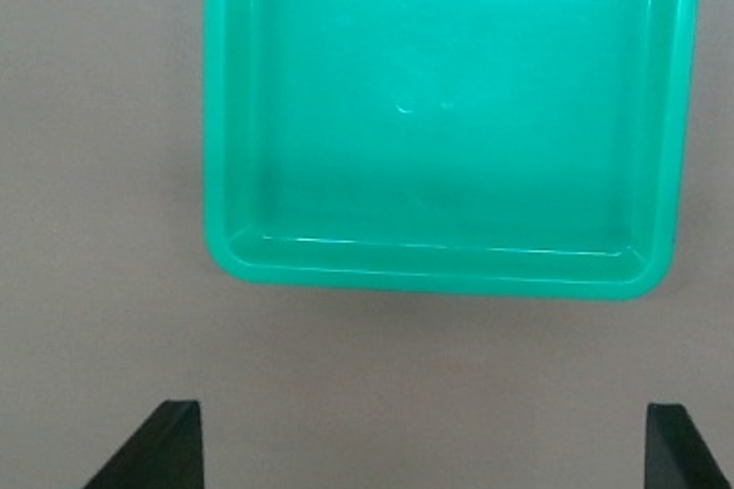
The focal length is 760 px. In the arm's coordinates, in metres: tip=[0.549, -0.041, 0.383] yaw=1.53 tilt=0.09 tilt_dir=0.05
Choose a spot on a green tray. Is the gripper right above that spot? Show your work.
Green tray: at (449, 90)
Going straight down, the gripper lands at: (456, 129)
Offset right in the picture ~ -0.004 m
Offset up in the picture ~ 0.029 m
Picture right, in the arm's axes = (cos(yaw), sin(yaw)) = (cos(1.53), sin(1.53)) = (0.041, 0.999)
Picture up, in the arm's axes = (-sin(yaw), cos(yaw)) = (-0.999, 0.041)
Move = offset right * picture right + offset up * picture up = -0.004 * (0.041, 0.999) + 0.029 * (-0.999, 0.041) = (-0.029, -0.003) m
Goal = tip + move = (0.549, -0.041) + (-0.029, -0.003) = (0.520, -0.044) m
Distance to move = sqrt((-0.029)**2 + (-0.003)**2) = 0.029 m
Lined up (within 0.02 m)? 0.029 >= 0.02, so no
